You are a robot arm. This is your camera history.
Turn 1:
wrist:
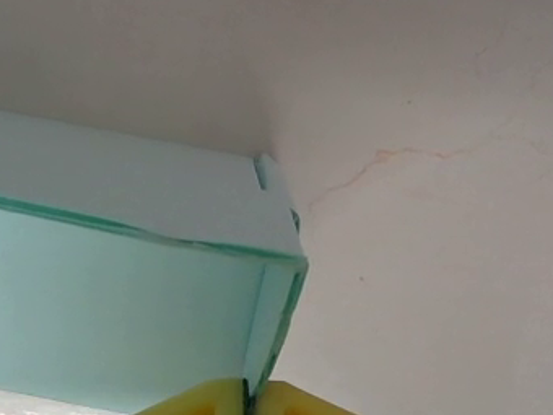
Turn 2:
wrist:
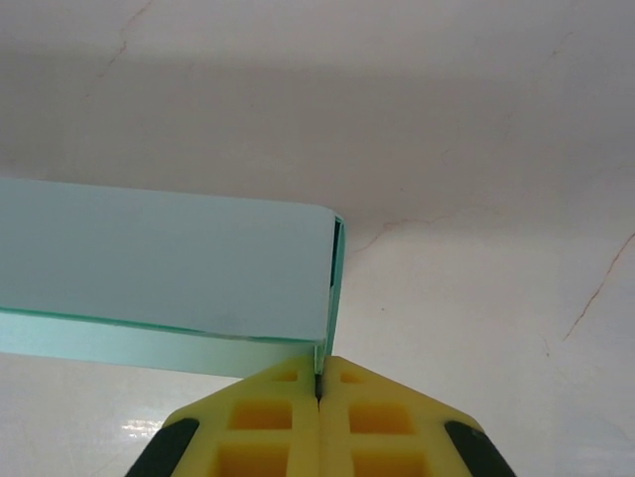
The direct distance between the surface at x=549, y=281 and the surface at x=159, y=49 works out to 228 millimeters.
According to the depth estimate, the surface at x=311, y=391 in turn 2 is 74 millimeters from the camera.
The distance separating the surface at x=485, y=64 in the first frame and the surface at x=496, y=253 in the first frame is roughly 63 millimeters.
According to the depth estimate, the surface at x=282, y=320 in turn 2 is 77 millimeters from the camera.
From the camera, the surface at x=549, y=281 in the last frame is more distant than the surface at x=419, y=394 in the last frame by 117 millimeters.
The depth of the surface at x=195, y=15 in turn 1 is 203 millimeters.
